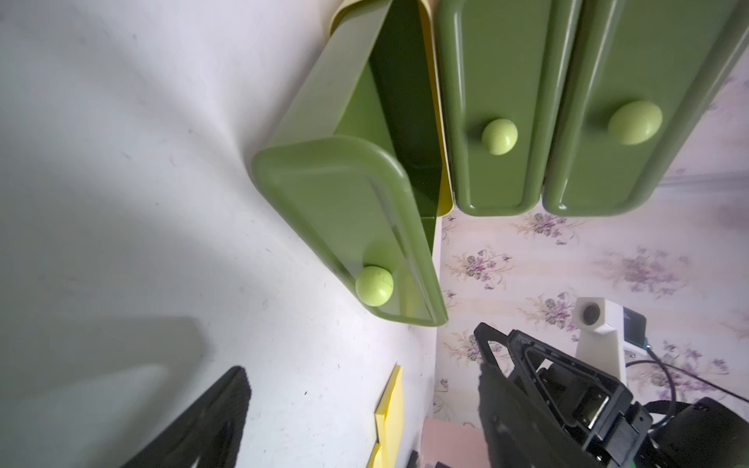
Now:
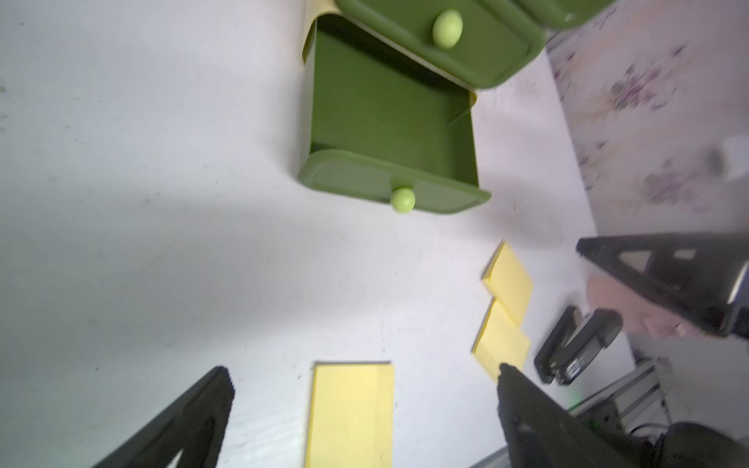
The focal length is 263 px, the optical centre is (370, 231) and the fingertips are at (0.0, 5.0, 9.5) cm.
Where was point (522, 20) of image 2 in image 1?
[538, 177]
